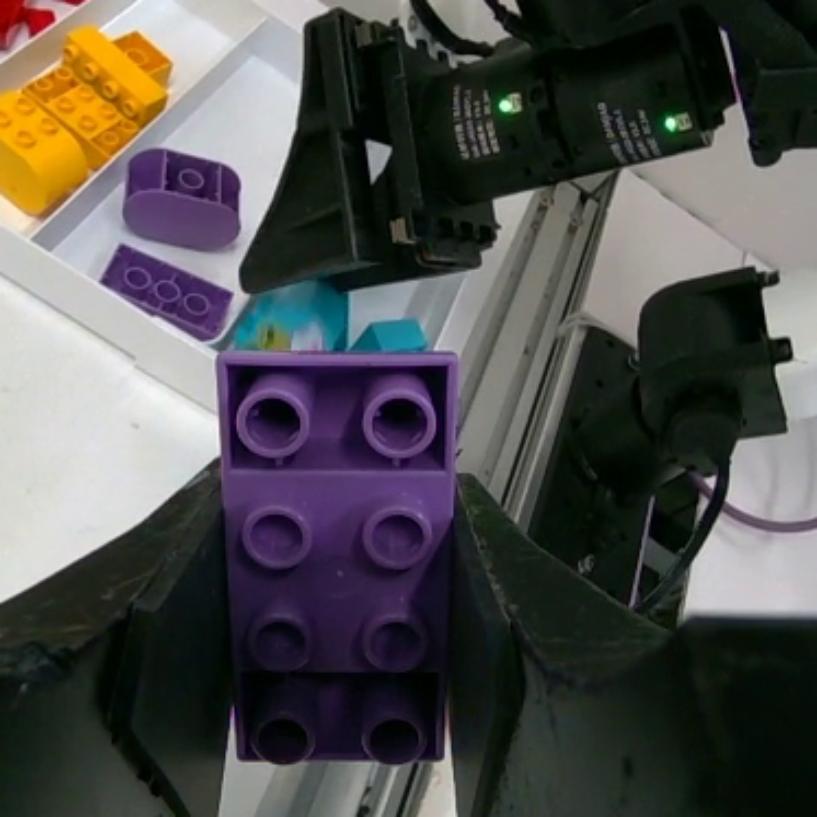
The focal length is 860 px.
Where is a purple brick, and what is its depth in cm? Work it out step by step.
Pixel: (156, 285)
Endpoints: (107, 266), (225, 320)
Span in the image = √((225 − 107)² + (320 − 266)²) = 130 px
Real span ≈ 6.5 cm
Distance = focal length × real span / span in the image = 860 × 6.5 / 130 = 43.0 cm
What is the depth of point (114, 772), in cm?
7.1
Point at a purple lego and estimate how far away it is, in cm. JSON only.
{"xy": [338, 439], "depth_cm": 12.3}
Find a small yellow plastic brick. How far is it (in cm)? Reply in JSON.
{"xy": [12, 141], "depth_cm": 42.2}
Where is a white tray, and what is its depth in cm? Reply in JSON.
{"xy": [235, 53], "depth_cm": 55.6}
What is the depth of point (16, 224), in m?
0.44
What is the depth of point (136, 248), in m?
0.47
